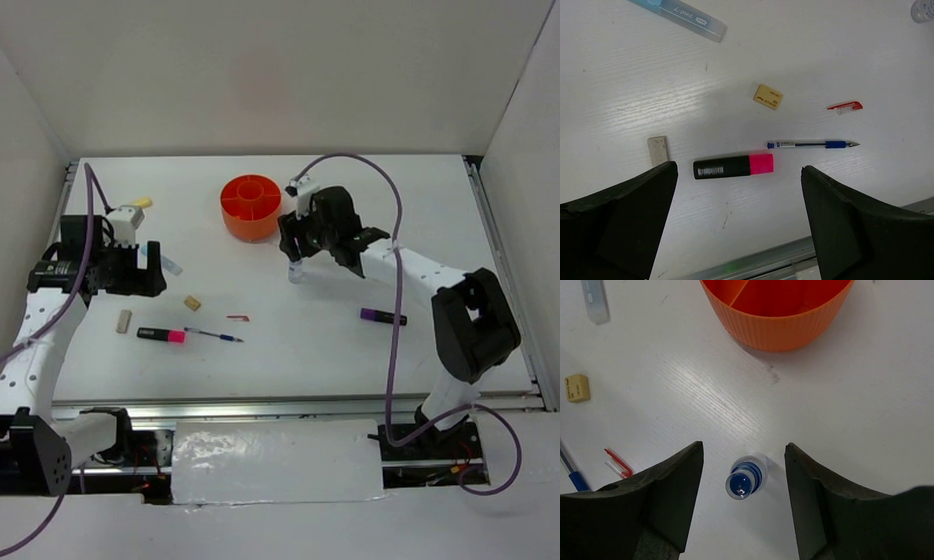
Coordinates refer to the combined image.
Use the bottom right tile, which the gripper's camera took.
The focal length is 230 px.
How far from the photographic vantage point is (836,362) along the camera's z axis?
27.0 cm

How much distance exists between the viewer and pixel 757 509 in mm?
261

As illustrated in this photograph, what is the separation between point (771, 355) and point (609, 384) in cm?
21.1

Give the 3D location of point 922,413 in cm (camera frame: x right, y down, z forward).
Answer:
(19.1, -0.5, 25.5)

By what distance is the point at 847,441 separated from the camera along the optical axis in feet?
0.85

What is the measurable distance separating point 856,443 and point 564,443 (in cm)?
36.2

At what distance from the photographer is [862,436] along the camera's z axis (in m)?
0.26

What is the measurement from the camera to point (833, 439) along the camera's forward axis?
0.857 ft

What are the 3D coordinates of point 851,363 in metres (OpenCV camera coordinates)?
(0.117, -0.064, 0.268)

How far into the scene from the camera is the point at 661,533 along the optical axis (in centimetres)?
8.4

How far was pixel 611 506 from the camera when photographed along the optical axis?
5.5 cm

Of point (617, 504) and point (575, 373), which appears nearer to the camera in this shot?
point (617, 504)

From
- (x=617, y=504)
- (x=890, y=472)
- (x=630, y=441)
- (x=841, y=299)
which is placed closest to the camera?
(x=617, y=504)

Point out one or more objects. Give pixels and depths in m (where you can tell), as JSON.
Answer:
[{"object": "blue-capped clear bottle", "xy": [746, 480]}, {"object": "white table", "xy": [887, 396], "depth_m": 0.260}, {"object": "orange pot", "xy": [776, 329], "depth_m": 0.209}]

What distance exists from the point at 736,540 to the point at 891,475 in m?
0.19

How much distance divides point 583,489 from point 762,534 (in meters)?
0.22

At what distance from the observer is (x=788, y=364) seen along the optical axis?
0.28m

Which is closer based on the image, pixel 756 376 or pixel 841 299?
pixel 841 299
